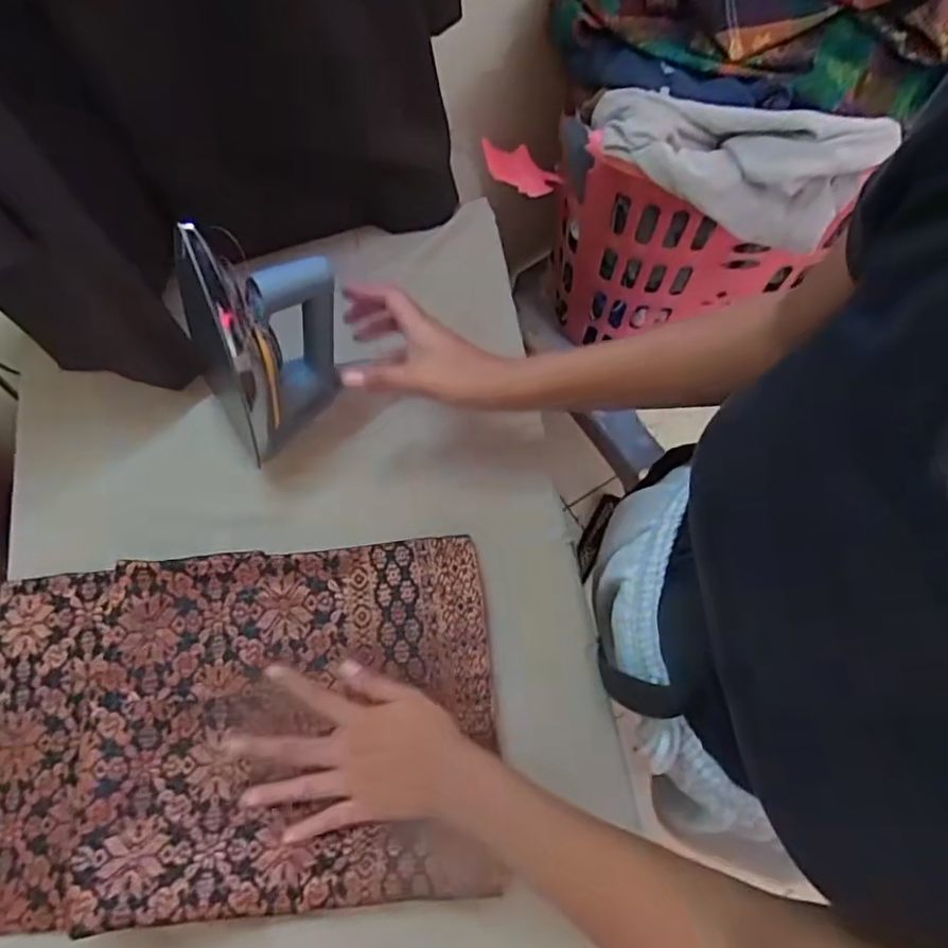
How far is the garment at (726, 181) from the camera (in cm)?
60.6
